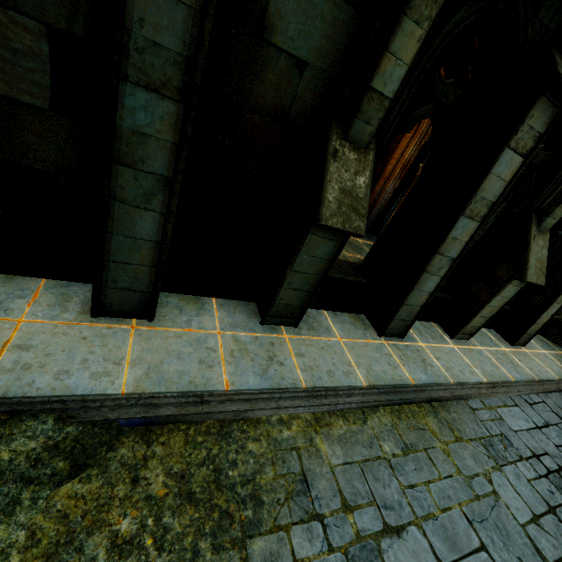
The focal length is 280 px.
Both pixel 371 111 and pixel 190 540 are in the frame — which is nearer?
pixel 190 540

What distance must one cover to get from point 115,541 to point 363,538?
7.96ft

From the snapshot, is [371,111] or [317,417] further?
[317,417]

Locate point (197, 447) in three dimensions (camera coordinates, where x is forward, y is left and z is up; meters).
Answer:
(3.08, 0.92, -1.82)

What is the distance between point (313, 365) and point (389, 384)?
1407mm

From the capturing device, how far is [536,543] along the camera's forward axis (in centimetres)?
371

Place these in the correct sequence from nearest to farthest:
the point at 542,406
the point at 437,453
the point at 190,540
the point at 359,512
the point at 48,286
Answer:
the point at 190,540 < the point at 359,512 < the point at 48,286 < the point at 437,453 < the point at 542,406

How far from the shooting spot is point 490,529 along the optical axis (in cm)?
363

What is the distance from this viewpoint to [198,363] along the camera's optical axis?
11.7 ft

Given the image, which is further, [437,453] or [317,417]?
[437,453]

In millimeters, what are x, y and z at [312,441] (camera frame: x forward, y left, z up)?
(3654, -405, -2084)

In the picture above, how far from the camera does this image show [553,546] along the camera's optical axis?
378 cm

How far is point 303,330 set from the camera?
491 cm

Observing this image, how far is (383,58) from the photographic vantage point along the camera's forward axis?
10.1 ft

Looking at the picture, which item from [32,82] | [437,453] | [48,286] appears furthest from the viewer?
[437,453]

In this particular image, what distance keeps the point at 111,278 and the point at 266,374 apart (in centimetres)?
230

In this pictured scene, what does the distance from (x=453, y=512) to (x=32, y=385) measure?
16.7 feet

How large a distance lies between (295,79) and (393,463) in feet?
16.6

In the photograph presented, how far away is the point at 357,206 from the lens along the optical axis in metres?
3.65

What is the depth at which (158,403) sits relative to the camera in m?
3.13

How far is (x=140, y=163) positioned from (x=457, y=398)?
21.5 ft

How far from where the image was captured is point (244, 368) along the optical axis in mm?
3787

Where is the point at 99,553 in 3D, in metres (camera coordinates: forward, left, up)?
(2.21, 1.43, -2.15)
